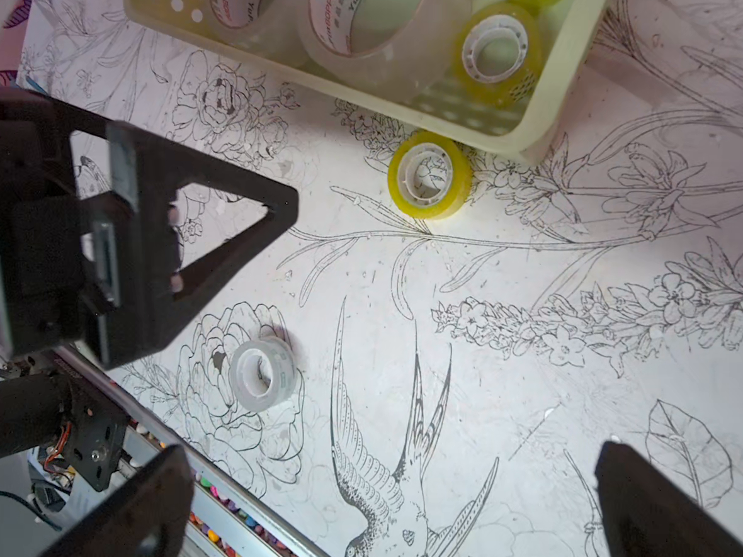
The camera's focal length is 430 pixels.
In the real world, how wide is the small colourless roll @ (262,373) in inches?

I'd put it at 2.0 inches.

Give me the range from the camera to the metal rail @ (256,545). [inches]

Depth: 12.2 inches.

